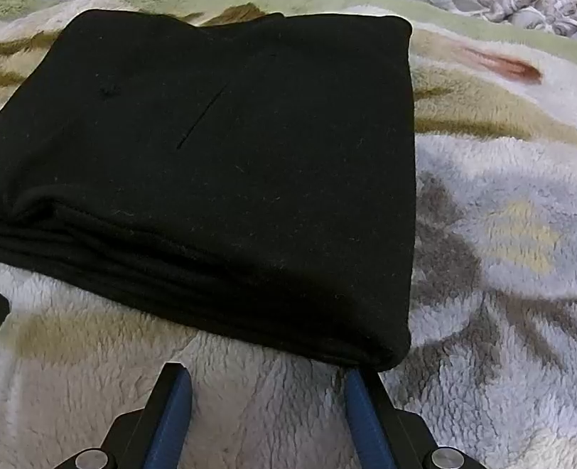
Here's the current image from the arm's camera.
- Give me the direct distance from the spot at pixel (x=535, y=23) to the spot at pixel (x=182, y=197). Give it in cm.
- 37.8 cm
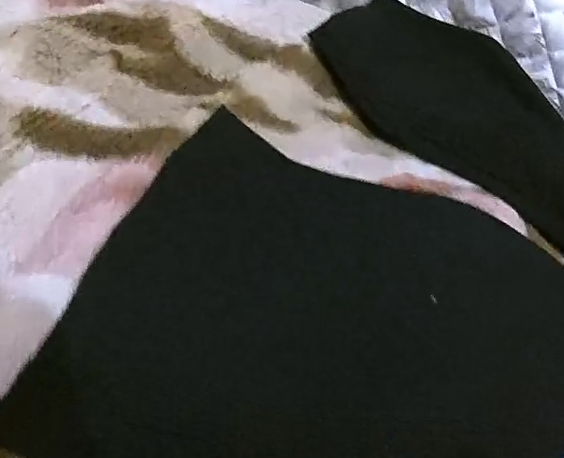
- Give me the direct distance from the spot at pixel (x=372, y=287) to the spot at pixel (x=199, y=430). Give it in cm.
- 7.1 cm
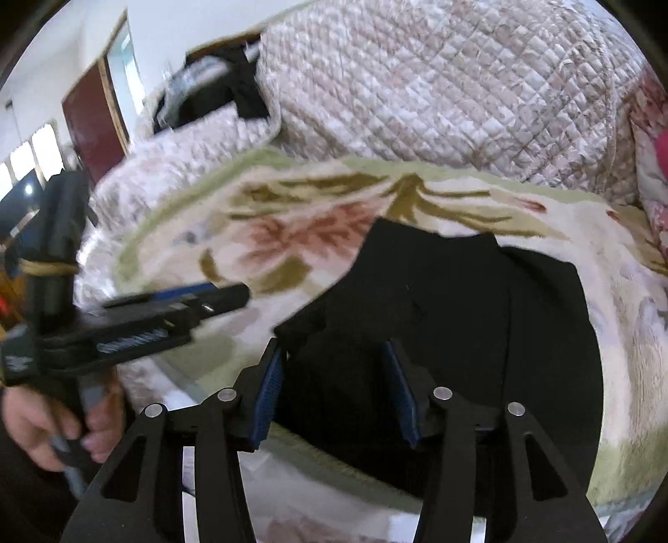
- Give me the direct distance from the spot at pixel (x=236, y=145) to the spot at pixel (x=294, y=456). Give it in cm.
- 59.0 cm
